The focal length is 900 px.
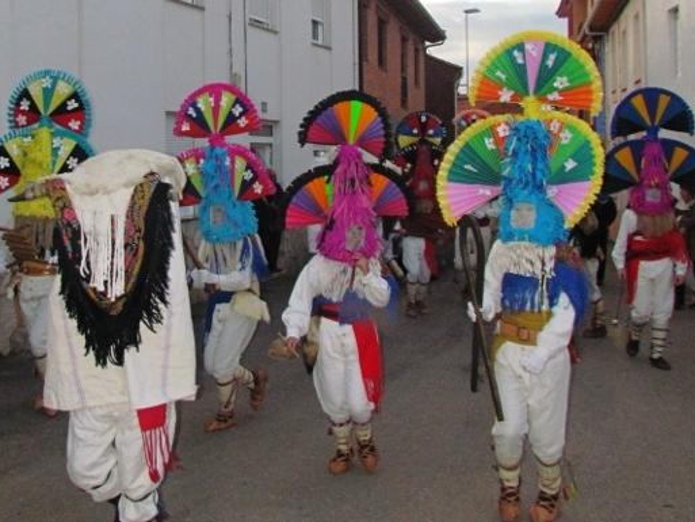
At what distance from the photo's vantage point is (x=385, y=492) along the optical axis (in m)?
5.23

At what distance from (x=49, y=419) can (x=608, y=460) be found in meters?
4.14

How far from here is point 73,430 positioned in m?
3.93

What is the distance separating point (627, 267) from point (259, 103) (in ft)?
26.4

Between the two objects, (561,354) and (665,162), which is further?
(665,162)

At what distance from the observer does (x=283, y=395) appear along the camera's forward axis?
7.66 m

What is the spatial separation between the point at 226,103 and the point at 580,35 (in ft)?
87.7

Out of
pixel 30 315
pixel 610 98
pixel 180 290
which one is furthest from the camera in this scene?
pixel 610 98

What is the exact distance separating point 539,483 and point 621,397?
2.83 metres

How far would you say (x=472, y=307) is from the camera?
4.83 meters

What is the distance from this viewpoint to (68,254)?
3.97 m

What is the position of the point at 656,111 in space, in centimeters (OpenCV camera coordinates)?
(282, -136, 828)

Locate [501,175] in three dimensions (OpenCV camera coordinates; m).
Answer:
(0.82, -0.45, 4.80)

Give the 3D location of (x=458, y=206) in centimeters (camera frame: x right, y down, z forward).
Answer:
(60, -29, 485)

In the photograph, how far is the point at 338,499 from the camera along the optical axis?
5.13 meters

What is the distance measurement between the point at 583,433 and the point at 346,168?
2.60 meters

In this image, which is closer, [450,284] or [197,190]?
[197,190]

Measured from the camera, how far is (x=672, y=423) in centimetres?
663

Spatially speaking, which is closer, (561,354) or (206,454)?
(561,354)

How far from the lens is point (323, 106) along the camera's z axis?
563 centimetres

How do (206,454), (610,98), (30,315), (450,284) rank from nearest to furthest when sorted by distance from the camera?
(206,454) < (30,315) < (450,284) < (610,98)

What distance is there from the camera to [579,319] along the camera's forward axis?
4.75 m

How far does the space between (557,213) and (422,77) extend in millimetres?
25723
